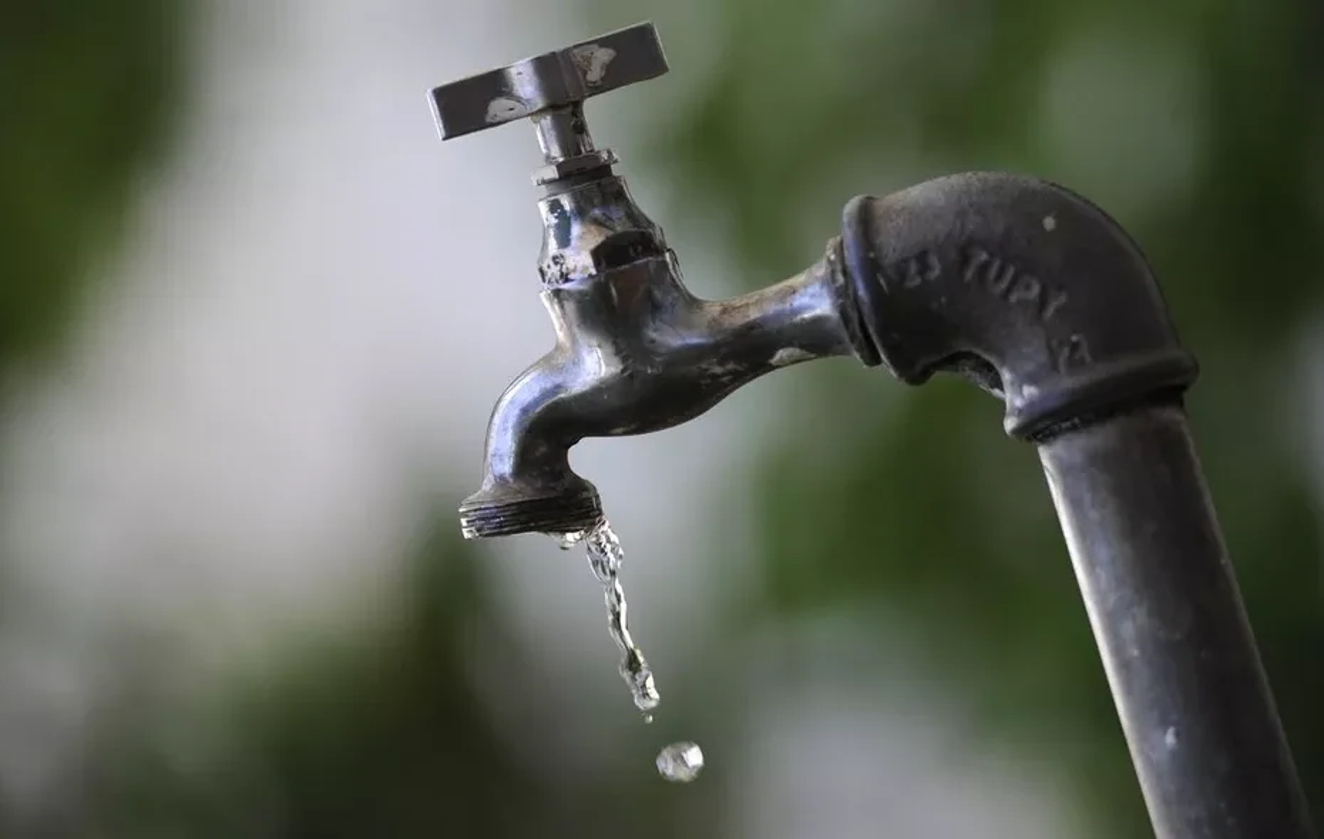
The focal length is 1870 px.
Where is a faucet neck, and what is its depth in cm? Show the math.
Pixel: (592, 228)
Edge pixels: (543, 242), (647, 215)
Size in pixels = sqrt((647 - 543)^2 + (242 - 215)^2) = 107 px
True size ≈ 1.9 cm
Depth = focal length * true size / size in pixels = 1870 * 1.9 / 107 = 33.2 cm
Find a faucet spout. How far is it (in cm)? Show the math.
Pixel: (639, 376)
Edge pixels: (460, 507), (836, 259)
Size in pixels = sqrt((836 - 460)^2 + (507 - 259)^2) = 450 px
True size ≈ 8.1 cm
Depth = focal length * true size / size in pixels = 1870 * 8.1 / 450 = 33.7 cm
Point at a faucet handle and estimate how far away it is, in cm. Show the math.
Pixel: (554, 94)
Edge pixels: (440, 128), (665, 60)
Size in pixels = sqrt((665 - 440)^2 + (128 - 60)^2) = 235 px
True size ≈ 4.2 cm
Depth = focal length * true size / size in pixels = 1870 * 4.2 / 235 = 33.4 cm
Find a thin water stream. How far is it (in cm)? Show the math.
Pixel: (631, 655)
Edge pixels: (588, 533), (685, 781)
Size in pixels = sqrt((685 - 588)^2 + (781 - 533)^2) = 266 px
True size ≈ 5.6 cm
Depth = focal length * true size / size in pixels = 1870 * 5.6 / 266 = 39.4 cm
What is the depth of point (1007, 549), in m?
0.496
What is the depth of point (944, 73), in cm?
48.6
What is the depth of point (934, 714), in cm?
51.6
